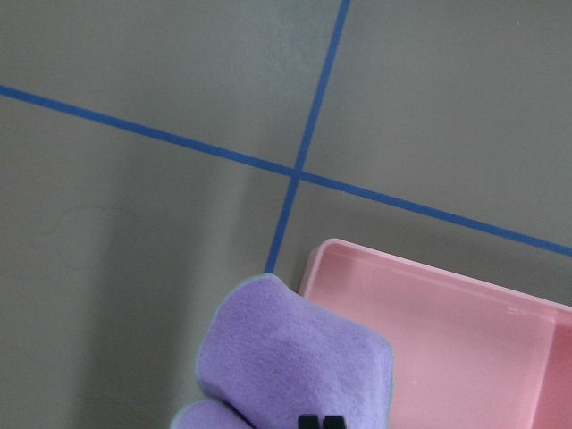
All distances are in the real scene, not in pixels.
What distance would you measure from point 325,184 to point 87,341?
0.30 m

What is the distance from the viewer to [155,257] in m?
0.44

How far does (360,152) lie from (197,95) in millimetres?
192

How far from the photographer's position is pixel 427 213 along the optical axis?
472 millimetres

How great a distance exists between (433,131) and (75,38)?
0.41 meters

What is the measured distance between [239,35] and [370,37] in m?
0.15

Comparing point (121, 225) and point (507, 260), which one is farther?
point (507, 260)

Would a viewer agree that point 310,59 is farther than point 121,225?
Yes

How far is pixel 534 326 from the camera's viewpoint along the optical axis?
47.3cm

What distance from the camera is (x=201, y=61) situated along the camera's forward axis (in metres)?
0.46

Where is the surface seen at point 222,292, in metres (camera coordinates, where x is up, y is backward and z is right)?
(-0.086, -0.444, -0.070)

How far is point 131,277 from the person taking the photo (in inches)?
17.17

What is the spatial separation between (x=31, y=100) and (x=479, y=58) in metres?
0.51

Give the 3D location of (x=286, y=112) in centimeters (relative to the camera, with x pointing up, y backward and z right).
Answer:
(11.3, -46.2, -0.1)

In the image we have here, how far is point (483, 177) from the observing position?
48.2cm

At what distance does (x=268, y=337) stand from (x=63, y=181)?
0.33 m

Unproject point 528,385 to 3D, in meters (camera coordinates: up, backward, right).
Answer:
(-0.197, -0.469, 0.275)

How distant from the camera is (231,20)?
1.515ft

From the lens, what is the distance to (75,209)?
0.43 meters

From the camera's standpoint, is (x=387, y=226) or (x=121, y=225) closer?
(x=121, y=225)

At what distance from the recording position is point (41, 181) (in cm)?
43.1
